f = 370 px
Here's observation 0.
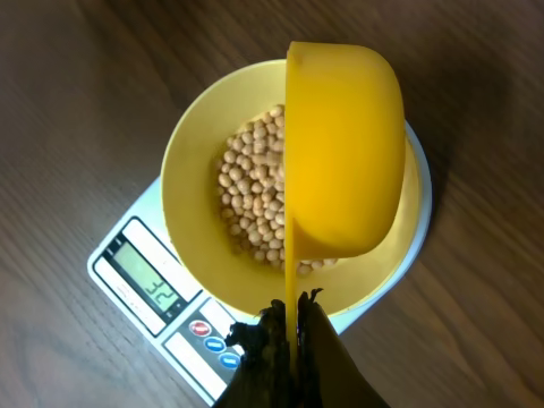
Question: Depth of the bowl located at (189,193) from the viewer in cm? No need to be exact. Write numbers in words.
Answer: nineteen centimetres

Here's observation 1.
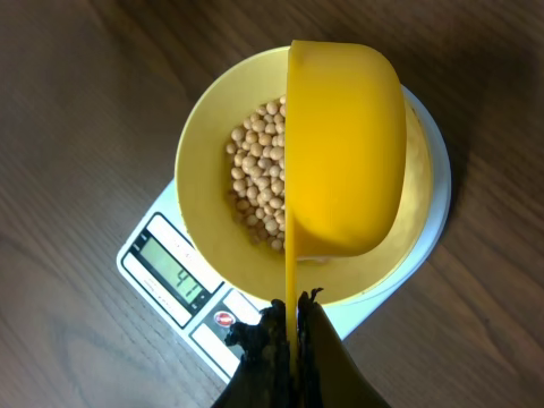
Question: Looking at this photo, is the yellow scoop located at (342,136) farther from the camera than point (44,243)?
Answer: no

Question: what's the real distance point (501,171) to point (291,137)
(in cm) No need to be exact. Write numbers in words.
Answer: eighteen centimetres

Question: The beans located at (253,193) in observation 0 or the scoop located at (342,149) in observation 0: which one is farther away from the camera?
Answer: the beans

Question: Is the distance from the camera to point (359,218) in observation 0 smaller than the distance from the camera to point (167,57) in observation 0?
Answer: yes

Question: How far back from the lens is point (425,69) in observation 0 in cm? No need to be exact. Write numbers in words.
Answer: twenty-three centimetres

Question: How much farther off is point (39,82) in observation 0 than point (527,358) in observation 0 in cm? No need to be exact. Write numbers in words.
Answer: four centimetres

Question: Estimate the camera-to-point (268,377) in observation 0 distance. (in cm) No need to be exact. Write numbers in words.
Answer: seven centimetres

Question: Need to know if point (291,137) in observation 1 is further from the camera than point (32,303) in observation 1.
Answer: no

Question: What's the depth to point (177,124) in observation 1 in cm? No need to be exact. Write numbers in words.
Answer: twenty-seven centimetres

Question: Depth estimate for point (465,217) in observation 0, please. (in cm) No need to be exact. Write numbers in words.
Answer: twenty-three centimetres

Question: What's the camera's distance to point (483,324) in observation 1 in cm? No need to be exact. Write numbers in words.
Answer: twenty-three centimetres

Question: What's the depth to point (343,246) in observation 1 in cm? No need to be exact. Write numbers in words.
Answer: ten centimetres

